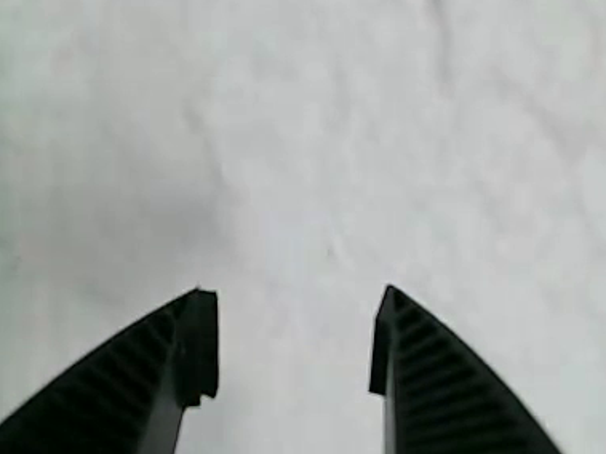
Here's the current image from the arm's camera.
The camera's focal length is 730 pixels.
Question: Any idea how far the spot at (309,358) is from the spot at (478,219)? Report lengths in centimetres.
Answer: ~5 cm

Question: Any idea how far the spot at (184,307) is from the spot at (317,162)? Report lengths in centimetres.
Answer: ~6 cm

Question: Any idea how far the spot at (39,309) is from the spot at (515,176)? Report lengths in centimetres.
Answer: ~12 cm

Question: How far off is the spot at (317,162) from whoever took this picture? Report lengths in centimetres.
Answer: ~17 cm

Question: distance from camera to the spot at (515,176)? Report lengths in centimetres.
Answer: ~17 cm

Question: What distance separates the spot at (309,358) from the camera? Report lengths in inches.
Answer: ~7 in

